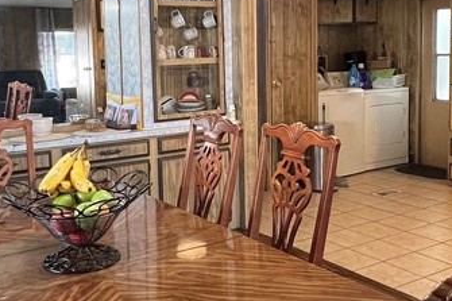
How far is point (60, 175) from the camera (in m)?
1.82
